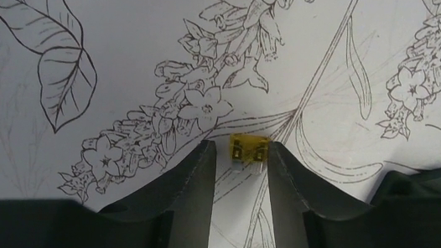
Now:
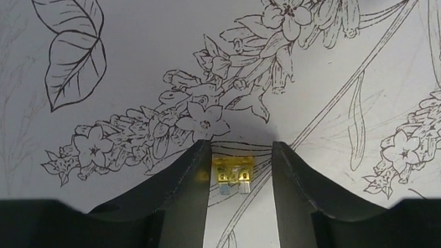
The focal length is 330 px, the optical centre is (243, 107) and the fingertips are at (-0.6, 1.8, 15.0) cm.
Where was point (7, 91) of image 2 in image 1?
[7, 123]
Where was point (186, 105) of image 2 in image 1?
[184, 94]
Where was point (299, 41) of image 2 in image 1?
[279, 2]
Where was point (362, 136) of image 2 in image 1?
[366, 82]
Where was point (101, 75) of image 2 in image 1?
[93, 85]
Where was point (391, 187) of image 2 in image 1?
[407, 127]
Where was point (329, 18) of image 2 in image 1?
out of view
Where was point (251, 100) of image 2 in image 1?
[247, 73]
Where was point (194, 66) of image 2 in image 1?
[182, 53]
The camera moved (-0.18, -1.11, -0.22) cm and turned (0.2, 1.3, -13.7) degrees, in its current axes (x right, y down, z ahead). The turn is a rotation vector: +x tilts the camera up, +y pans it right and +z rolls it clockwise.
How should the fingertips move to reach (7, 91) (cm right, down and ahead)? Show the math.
In image 1: (7, 123)
Lens distortion: small
Corrected for the turn = (7, 123) rotated by (-0.2, -1.3, 13.7) degrees = (-2, 66)
Parallax in y = 66 - 91 = -25 px
Pixels from centre = 66 - 107 = -41 px
Depth = (focal length * move down - pixels from centre * move ahead) / parallax = (330 * (-1.11) - (-41) * (-0.22)) / (-25) = (-366.3 - 9.02) / (-25) = -375.32 / (-25) = 15.0 cm
Right of the camera ≈ -10.9 cm
Down from the camera ≈ -0.7 cm
From the fingertips = (right, down, depth) - fingertips = (-10.9, -0.7, 15.0) - (-0.6, 1.8, 15.0) = (-10.3, -2.5, 0.0) cm
Would closing now pinch that exact spot? no
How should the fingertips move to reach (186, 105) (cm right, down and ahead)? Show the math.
In image 1: (184, 94)
Lens distortion: small
Corrected for the turn = (184, 94) rotated by (-0.2, -1.3, 13.7) degrees = (181, 81)
Parallax in y = 81 - 105 = -24 px
Pixels from centre = 81 - 107 = -26 px
Depth = (focal length * move down - pixels from centre * move ahead) / parallax = (330 * (-1.11) - (-26) * (-0.22)) / (-24) = (-366.3 - 5.72) / (-24) = -372.02 / (-24) = 15.5 cm
Right of the camera = (x - centre x) * depth / focal length = (186 - 243) * 15.5 / 330 = -2.7 cm
Down from the camera = (y - centre y) * depth / focal length = (105 - 107) * 15.5 / 330 = -0.1 cm
From the fingertips = (right, down, depth) - fingertips = (-2.7, -0.1, 15.5) - (-0.6, 1.8, 15.0) = (-2.1, -1.9, 0.5) cm
Would closing now pinch that exact spot? no
